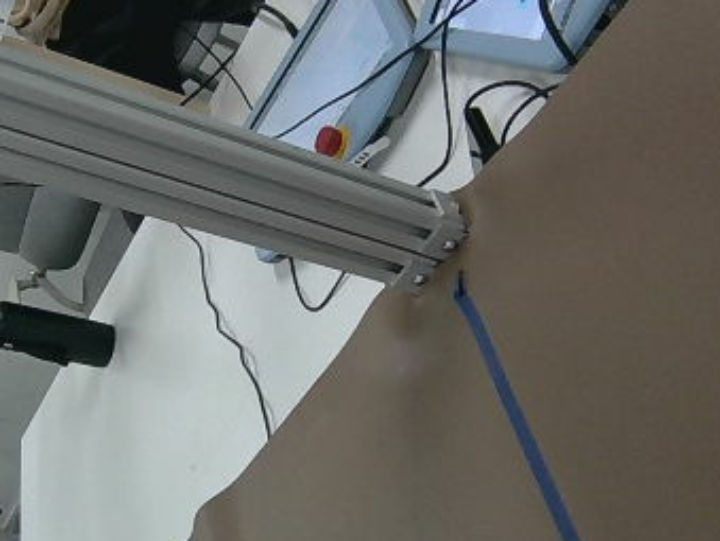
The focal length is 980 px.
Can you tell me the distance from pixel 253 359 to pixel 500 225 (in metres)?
0.520

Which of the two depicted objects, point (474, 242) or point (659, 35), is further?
point (474, 242)

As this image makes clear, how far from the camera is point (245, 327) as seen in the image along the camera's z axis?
3.654 ft

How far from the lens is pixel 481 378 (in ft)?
1.969

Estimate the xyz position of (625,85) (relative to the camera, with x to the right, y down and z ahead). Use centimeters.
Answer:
(14.4, -10.1, 56.2)

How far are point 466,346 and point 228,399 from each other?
1.784ft

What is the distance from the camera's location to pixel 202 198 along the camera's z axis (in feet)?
1.842

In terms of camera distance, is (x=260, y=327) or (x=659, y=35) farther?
(x=260, y=327)

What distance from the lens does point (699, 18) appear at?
0.530 m

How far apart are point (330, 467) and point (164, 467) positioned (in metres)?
0.562

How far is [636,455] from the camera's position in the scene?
494 mm

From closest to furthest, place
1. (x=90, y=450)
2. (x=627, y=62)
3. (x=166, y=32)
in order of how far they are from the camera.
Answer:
(x=627, y=62) → (x=90, y=450) → (x=166, y=32)

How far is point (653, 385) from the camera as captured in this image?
0.498m

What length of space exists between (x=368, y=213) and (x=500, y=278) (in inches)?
3.48

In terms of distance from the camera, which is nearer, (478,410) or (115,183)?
(115,183)

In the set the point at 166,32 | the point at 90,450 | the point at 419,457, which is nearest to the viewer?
the point at 419,457

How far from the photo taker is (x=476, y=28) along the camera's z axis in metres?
0.819

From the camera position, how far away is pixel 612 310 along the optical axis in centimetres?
52.9

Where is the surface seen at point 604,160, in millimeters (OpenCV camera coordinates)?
(133, -60, 562)

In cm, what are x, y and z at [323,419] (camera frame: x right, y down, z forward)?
(-2.7, 11.1, 73.3)

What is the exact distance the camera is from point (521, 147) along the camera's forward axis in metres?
0.618

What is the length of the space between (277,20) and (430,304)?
0.691m

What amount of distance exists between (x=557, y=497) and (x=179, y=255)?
88.6 centimetres
